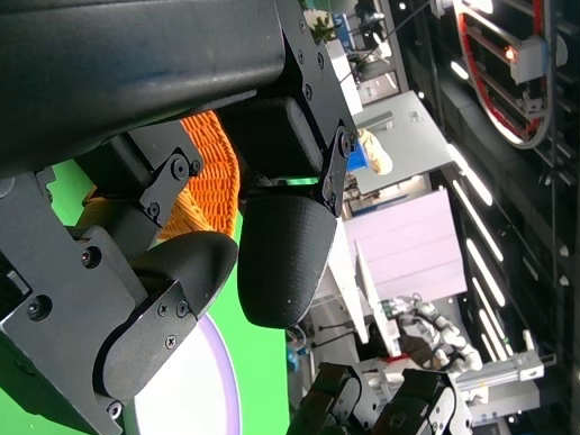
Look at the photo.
Q: I'd like the distance from the camera to pixel [564, 215].
A) 4.09 metres B) 2.60 metres C) 6.45 metres
A: A
Q: Pixel [552, 374] from pixel [391, 215], distance?
A) 1.80 metres B) 5.37 metres C) 3.10 metres
A: C
Q: In three-dimensional space, how far apart are pixel [451, 332] and pixel [362, 186]?
A) 0.75 metres B) 2.62 metres C) 1.40 metres
A: C
Q: Depth-wise, pixel [464, 204] or pixel [362, 186]: which comes first?
A) pixel [464, 204] B) pixel [362, 186]
A: B
Q: Any idea how far pixel [564, 215] is from pixel [519, 26]?
A) 1.80 metres B) 1.01 metres
A: A
Q: Compare pixel [391, 215] with pixel [451, 332]: which one is closer to the camera?
A) pixel [451, 332] B) pixel [391, 215]
A: A
Q: What is the distance between the camera and pixel [552, 374]?
A) 8.63 metres B) 5.04 metres
A: B
Q: How far back from the lens is pixel [519, 26]?
A) 3.51 metres B) 12.34 metres C) 1.87 metres D) 6.58 metres
A: A
